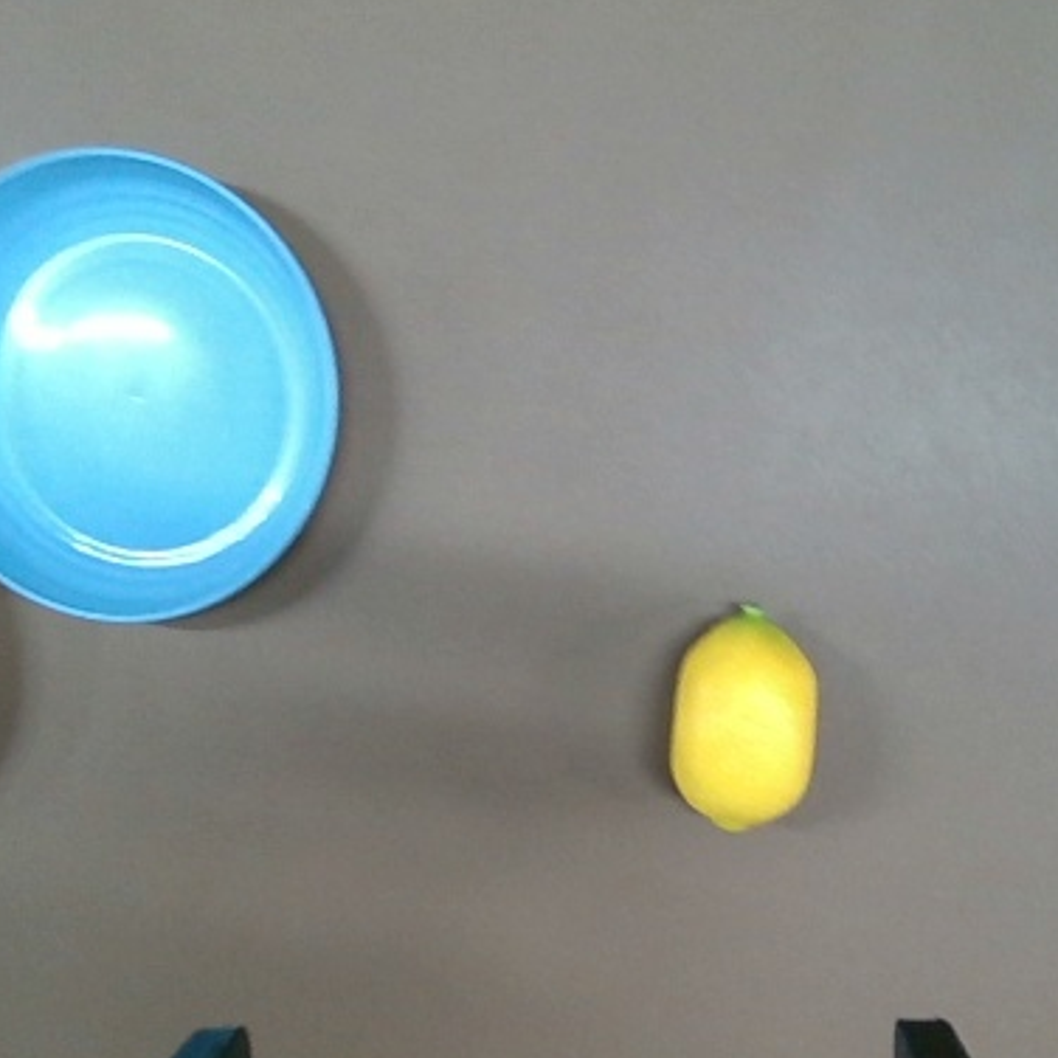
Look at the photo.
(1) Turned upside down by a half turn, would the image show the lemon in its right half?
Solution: no
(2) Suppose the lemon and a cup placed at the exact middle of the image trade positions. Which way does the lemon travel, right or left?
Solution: left
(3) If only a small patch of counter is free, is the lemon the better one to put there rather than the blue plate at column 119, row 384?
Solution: yes
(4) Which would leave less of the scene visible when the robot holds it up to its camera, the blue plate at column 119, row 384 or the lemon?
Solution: the blue plate
